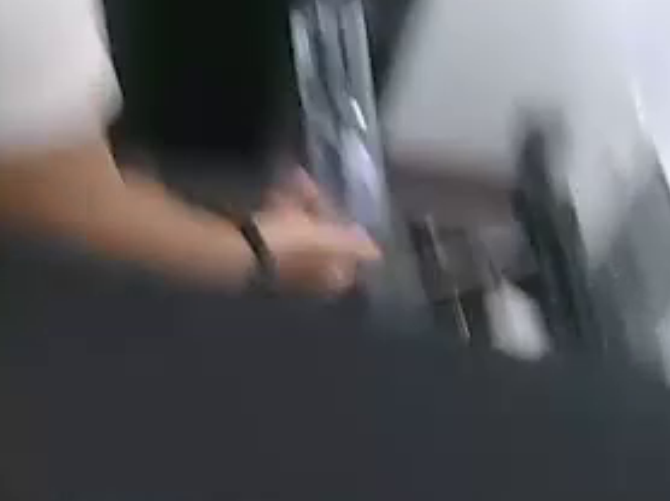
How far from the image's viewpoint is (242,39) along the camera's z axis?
1.824 meters

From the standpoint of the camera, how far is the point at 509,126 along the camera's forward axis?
1864 millimetres

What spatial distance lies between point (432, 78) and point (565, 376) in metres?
1.466

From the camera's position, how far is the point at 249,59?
6.067ft

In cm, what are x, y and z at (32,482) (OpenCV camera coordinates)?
(-10.6, 8.1, 36.8)

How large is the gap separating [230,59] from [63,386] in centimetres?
148.6

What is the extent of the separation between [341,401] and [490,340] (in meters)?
0.078

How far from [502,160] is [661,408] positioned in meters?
1.427

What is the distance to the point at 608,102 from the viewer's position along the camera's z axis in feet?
5.274

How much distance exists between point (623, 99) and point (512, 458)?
1.224 metres

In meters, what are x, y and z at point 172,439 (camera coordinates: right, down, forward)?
(-0.060, 0.070, 0.395)

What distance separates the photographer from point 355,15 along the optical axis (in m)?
1.847

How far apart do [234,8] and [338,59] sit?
0.192m

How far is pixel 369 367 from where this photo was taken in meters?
0.442

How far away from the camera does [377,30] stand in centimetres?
186.1

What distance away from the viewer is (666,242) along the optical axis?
132.7 centimetres

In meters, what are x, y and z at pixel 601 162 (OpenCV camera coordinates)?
(0.364, -0.118, 1.568)

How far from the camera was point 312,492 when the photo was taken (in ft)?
1.276
